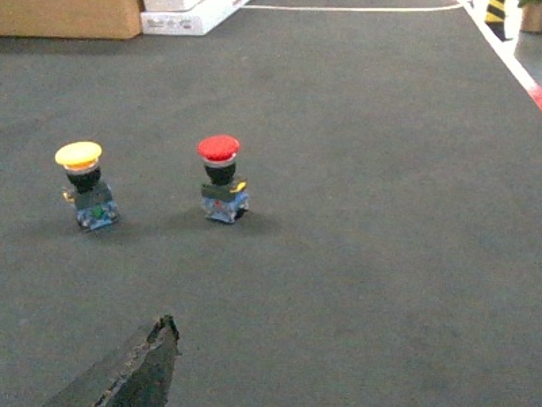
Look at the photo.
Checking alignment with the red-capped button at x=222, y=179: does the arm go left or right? left
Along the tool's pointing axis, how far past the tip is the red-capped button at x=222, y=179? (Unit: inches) around 15.0 inches
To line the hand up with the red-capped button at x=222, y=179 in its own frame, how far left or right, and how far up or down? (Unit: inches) 5.0 inches left, 6.3 inches down
